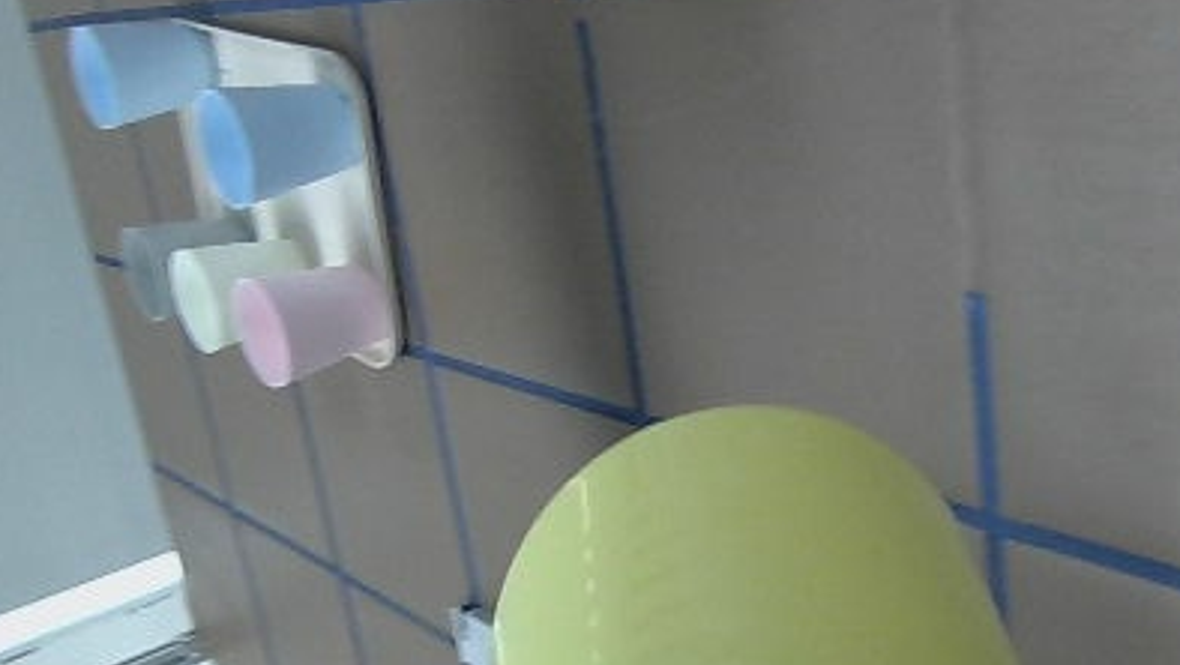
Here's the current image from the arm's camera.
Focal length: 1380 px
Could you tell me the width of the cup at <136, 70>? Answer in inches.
2.8 in
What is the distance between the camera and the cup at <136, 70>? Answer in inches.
40.2 in
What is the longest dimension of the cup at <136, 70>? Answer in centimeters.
10.6 cm
